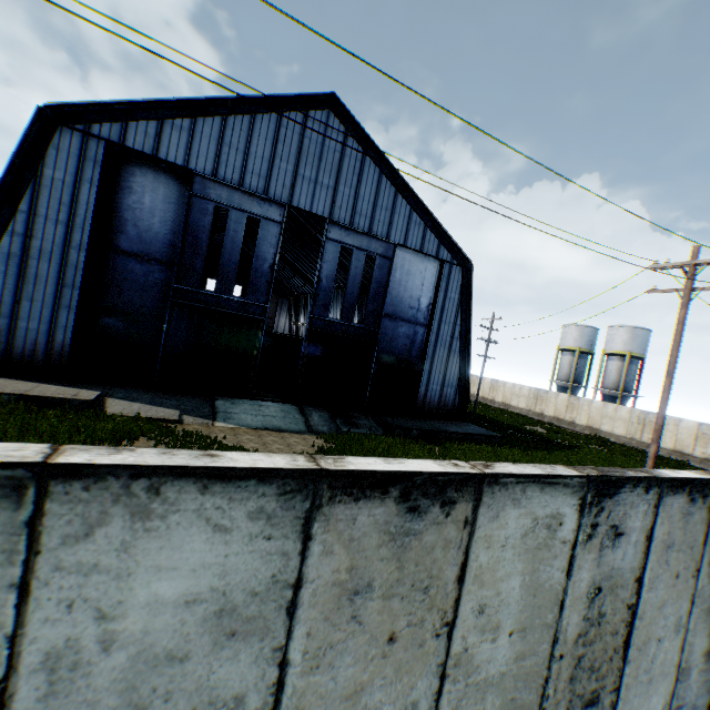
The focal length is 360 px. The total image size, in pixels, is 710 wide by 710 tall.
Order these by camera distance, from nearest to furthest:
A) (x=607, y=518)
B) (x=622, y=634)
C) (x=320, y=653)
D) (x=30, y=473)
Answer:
(x=30, y=473) → (x=320, y=653) → (x=607, y=518) → (x=622, y=634)

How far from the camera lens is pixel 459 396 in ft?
82.9

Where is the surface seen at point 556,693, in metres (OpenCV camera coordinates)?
(1.77, 2.99, 3.13)

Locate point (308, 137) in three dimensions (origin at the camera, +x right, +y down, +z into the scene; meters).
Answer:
(-2.47, -11.72, 19.08)

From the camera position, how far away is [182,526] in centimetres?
167

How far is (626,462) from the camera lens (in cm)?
2348

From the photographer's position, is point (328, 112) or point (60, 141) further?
point (328, 112)

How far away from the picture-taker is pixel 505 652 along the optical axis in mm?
2771

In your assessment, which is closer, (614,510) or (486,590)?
(486,590)

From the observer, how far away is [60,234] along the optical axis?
595 inches

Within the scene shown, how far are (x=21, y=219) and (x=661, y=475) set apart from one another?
69.3 ft

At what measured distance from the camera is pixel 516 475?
2617mm

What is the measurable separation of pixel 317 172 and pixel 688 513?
20.3 metres

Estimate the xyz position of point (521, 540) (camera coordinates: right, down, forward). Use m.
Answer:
(1.28, 1.42, 2.72)

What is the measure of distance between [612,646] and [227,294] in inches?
713

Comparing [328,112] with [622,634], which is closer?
[622,634]

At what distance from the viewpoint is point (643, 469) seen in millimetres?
3701

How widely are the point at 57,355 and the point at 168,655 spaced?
18.4 meters

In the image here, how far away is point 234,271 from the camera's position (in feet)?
59.2

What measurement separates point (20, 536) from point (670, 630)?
19.6ft

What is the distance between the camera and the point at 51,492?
1.44 meters

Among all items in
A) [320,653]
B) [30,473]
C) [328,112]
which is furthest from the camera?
[328,112]

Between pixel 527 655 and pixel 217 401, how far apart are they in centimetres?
1647
